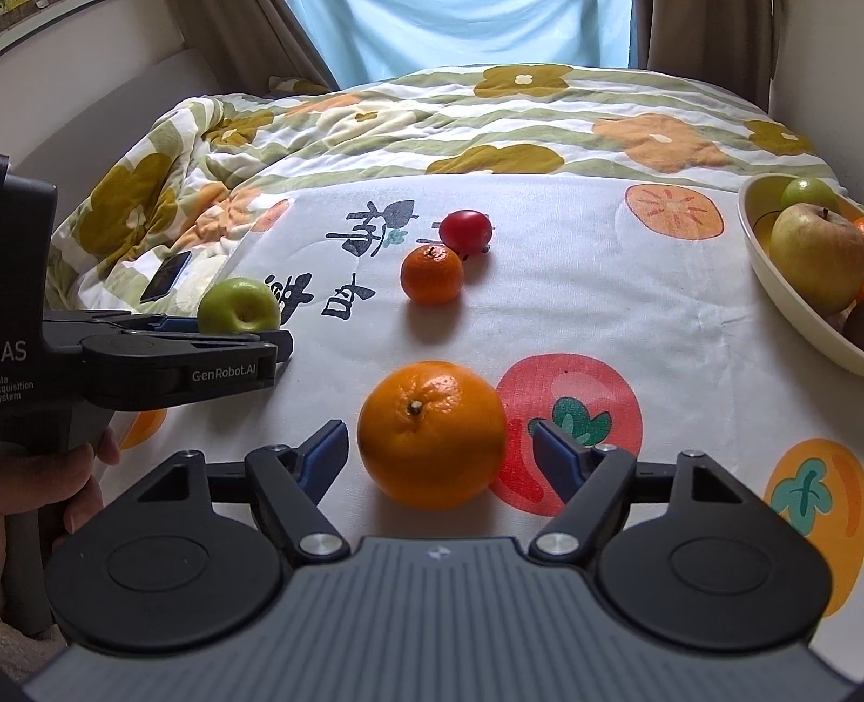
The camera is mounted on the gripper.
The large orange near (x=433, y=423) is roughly 5 cm across.
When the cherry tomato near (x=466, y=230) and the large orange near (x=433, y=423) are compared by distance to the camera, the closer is the large orange.
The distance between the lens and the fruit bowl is 22 cm.
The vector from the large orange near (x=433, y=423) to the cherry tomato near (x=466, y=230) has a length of 16 cm.
